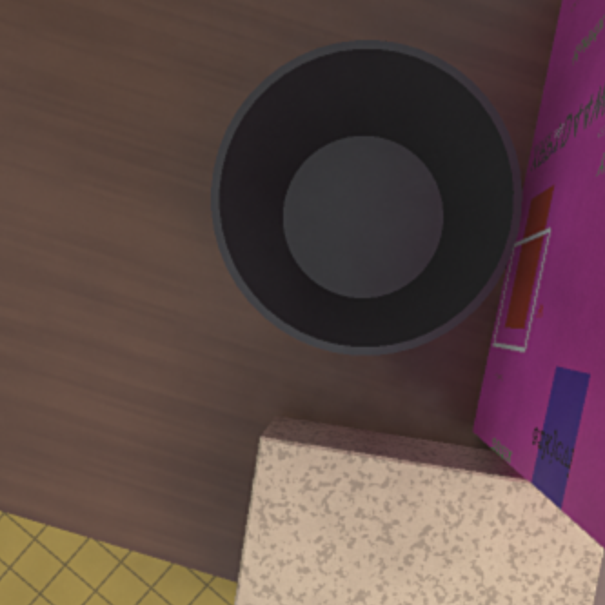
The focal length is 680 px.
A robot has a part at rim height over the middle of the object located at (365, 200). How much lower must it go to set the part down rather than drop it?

3.2 centimeters

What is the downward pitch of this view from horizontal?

86 deg

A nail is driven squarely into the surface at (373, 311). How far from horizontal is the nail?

26 deg

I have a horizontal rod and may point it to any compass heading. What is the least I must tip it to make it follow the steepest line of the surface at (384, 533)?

0 deg

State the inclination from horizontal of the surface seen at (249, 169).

66 deg

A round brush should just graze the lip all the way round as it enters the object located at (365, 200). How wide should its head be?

8.0 centimeters

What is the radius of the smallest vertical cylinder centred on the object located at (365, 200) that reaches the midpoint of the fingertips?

8.2 centimeters

